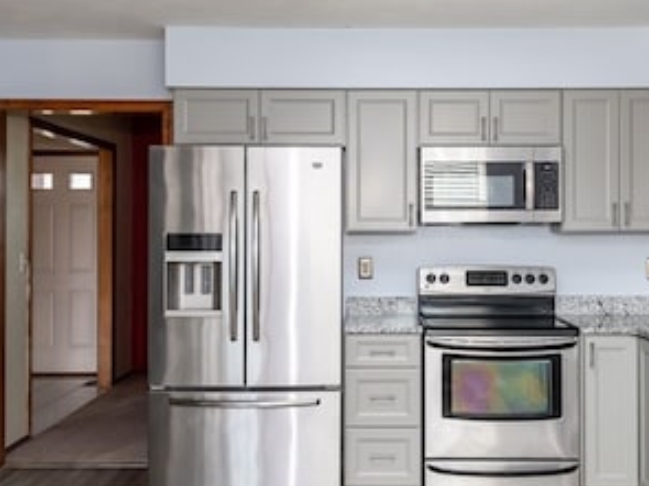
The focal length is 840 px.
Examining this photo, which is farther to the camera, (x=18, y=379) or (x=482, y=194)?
(x=18, y=379)

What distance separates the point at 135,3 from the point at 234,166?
0.86m

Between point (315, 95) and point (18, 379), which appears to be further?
point (18, 379)

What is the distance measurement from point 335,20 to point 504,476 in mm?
2349

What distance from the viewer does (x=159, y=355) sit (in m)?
3.94

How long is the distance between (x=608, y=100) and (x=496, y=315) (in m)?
1.27

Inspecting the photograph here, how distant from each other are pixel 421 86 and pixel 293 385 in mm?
1651

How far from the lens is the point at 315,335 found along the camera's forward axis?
3.92 metres

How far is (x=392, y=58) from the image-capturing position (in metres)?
4.31

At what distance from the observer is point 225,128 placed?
433 centimetres

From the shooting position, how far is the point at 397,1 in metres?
3.74

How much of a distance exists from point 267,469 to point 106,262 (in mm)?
3550

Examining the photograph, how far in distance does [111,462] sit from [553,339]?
2.66 m

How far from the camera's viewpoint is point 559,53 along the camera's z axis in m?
4.28

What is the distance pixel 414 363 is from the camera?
4026mm

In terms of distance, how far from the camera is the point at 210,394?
393cm

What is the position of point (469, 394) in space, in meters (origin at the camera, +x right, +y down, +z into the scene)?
(0.69, 0.72, 3.93)

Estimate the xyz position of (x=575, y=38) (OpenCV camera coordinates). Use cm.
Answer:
(131, -107, 428)

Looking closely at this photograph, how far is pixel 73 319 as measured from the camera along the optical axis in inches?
305

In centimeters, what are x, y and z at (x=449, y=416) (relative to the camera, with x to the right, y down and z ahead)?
(60, 82, 395)

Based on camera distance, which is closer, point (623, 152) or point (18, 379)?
point (623, 152)
